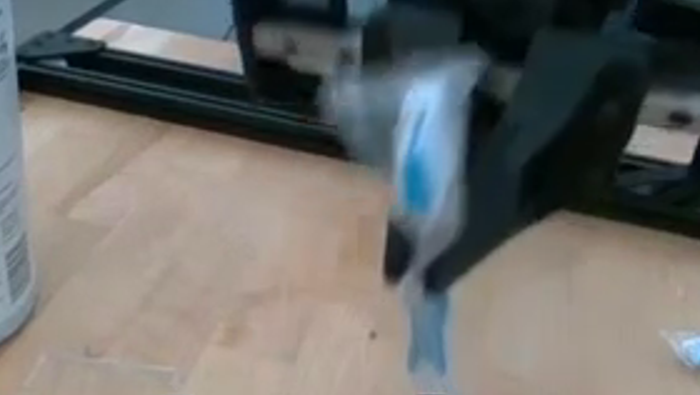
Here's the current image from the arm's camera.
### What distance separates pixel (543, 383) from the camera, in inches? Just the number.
17.2

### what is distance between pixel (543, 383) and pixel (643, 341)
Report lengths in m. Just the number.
0.080

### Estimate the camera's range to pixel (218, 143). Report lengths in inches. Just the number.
24.2

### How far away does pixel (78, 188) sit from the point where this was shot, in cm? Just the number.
53.3

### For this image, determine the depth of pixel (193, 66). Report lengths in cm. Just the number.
69.0

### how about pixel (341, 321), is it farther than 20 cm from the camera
yes

